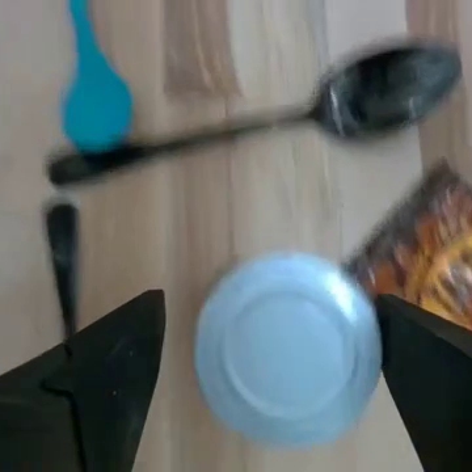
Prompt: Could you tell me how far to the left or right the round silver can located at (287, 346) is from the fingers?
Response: Right: 2 millimetres

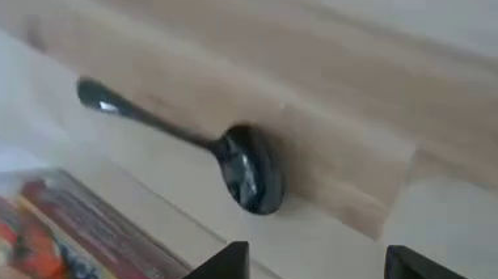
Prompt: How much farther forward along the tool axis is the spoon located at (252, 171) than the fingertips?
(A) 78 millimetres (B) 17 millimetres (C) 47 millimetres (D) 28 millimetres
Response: (A) 78 millimetres

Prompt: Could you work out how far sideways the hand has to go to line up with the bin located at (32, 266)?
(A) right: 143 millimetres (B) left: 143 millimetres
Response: (B) left: 143 millimetres

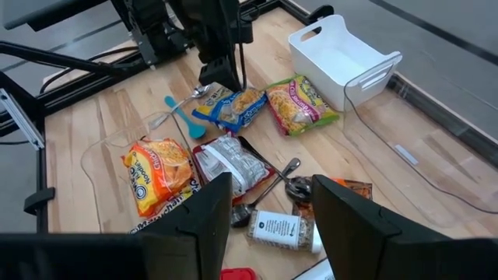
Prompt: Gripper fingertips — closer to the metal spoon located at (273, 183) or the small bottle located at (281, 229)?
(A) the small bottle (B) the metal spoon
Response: (A) the small bottle

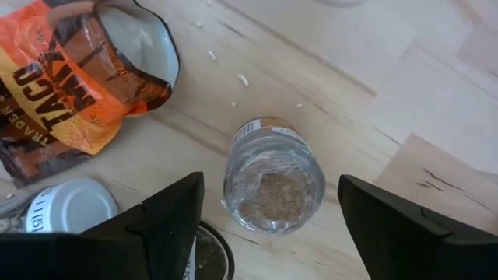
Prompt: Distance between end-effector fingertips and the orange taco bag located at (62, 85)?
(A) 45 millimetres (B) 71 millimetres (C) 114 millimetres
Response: (C) 114 millimetres

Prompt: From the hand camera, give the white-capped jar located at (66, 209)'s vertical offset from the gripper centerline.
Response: Down: 18 millimetres

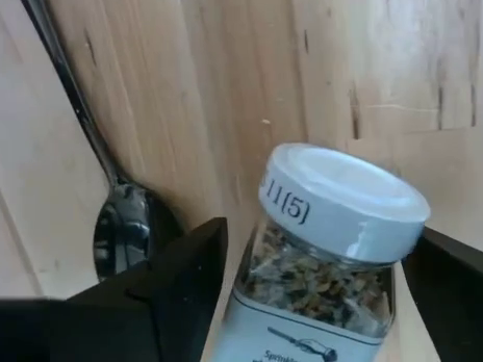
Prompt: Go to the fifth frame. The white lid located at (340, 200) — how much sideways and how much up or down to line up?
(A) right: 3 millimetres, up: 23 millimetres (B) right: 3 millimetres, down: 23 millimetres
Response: (A) right: 3 millimetres, up: 23 millimetres

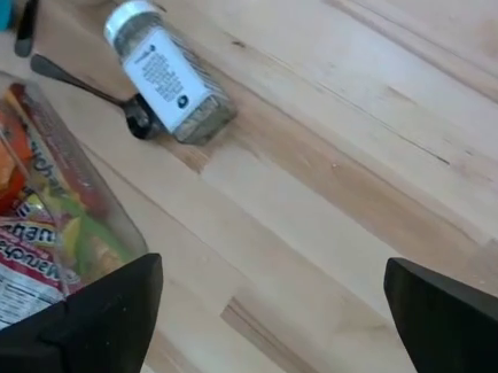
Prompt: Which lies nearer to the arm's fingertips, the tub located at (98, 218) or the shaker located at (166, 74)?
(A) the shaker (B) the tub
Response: (A) the shaker

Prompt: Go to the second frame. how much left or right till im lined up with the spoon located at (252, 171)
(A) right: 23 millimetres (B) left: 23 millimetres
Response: (B) left: 23 millimetres

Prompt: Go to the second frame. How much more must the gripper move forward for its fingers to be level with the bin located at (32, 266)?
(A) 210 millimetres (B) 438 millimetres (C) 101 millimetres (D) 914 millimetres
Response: (C) 101 millimetres

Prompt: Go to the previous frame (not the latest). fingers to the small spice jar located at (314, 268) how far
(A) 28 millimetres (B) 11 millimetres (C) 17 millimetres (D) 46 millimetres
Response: (A) 28 millimetres

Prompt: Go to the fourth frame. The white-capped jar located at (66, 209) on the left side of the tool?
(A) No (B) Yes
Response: (B) Yes

